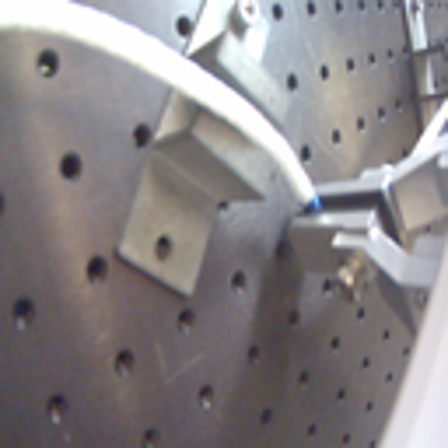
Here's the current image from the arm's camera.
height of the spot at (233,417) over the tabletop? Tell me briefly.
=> The spot at (233,417) is 0 inches above the tabletop.
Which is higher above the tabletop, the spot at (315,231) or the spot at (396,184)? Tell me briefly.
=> The one that's higher is the spot at (396,184).
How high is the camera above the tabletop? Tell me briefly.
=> The lens's height over the tabletop is 4 inches.
